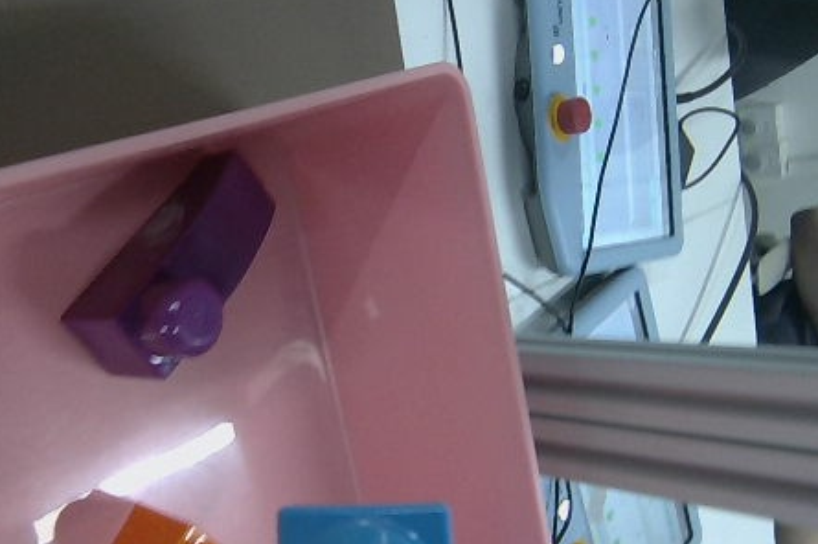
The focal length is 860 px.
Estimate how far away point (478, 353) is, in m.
0.346
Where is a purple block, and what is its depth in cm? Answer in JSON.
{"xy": [146, 315], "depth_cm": 28.3}
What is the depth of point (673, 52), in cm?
81.9
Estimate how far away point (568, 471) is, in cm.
39.8
